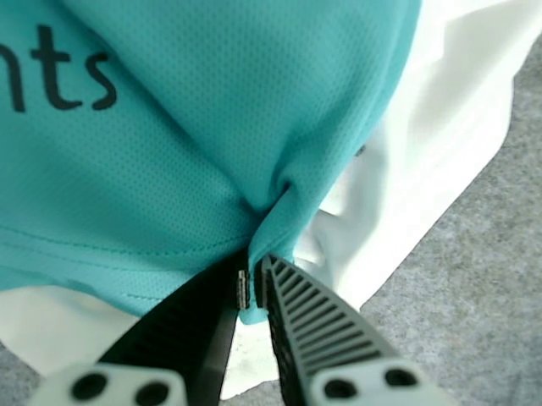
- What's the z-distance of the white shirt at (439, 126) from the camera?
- It's about 11.5cm away.
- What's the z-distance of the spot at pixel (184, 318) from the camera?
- It's about 9.5cm away.
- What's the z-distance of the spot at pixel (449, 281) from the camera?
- It's about 14.2cm away.
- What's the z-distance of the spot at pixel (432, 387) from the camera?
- It's about 7.2cm away.
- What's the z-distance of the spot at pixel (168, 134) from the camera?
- It's about 10.6cm away.
